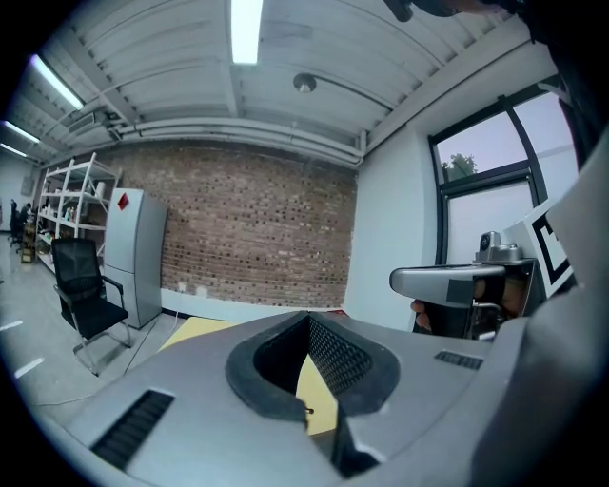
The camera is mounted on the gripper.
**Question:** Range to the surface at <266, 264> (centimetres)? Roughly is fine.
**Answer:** 176 centimetres

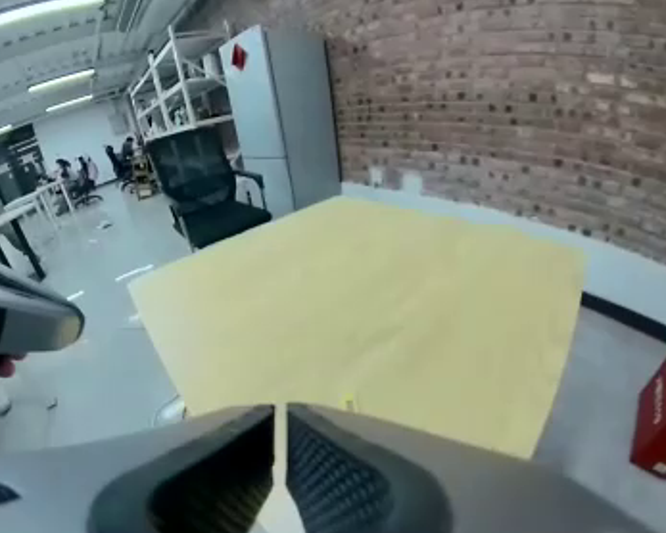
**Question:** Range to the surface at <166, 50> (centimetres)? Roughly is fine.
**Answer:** 205 centimetres

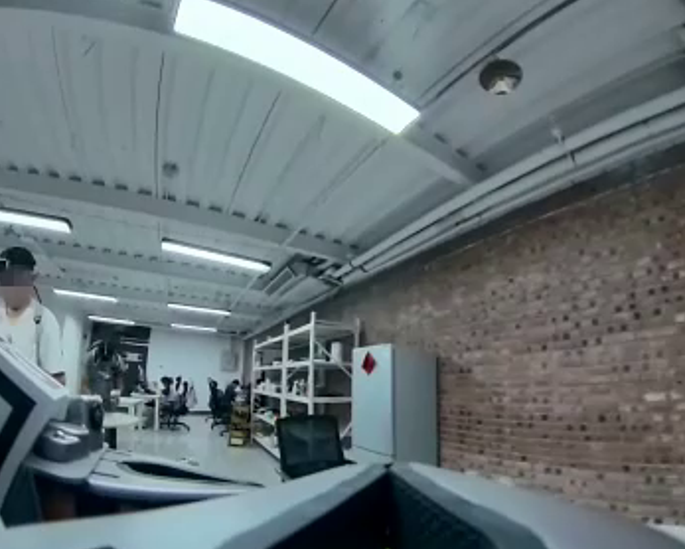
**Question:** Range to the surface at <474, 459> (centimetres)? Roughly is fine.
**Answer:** 182 centimetres

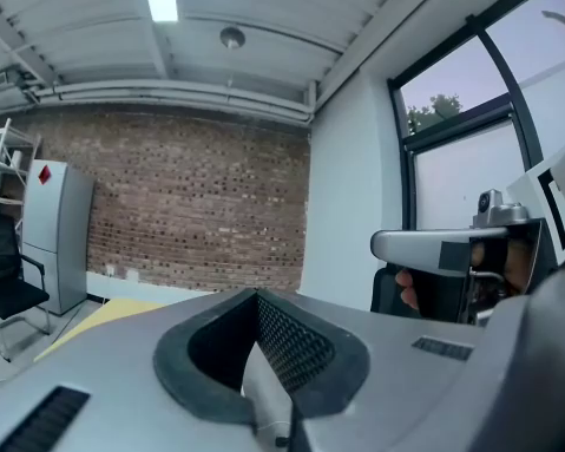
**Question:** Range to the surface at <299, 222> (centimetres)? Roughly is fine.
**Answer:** 219 centimetres

